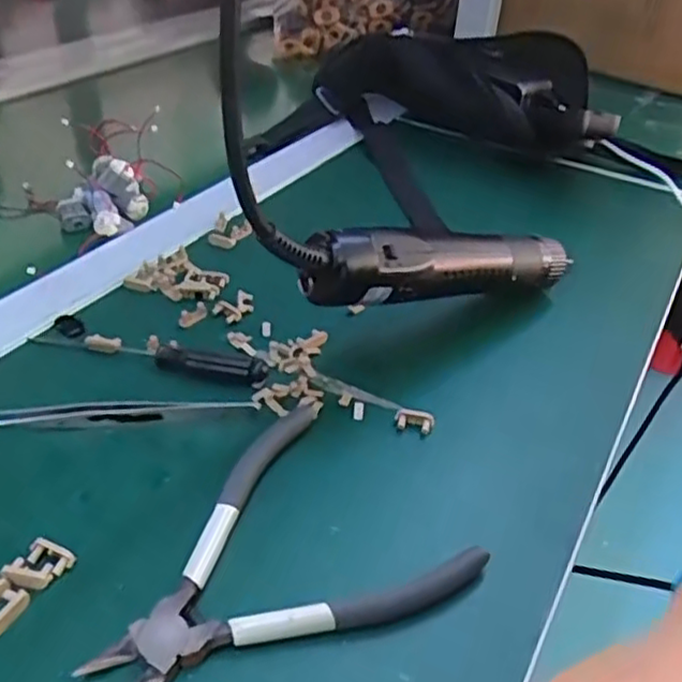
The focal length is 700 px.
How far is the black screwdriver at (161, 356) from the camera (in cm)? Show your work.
Opposite edges: (35, 339), (268, 374)
Physical size parallel to the image plane ≈ 12.6 cm
Size in pixels = √((268 − 35)² + (374 − 339)²) = 236 px
Distance = focal length × physical size ÷ size in pixels = 700 × 12.6 ÷ 236 = 37.4 cm
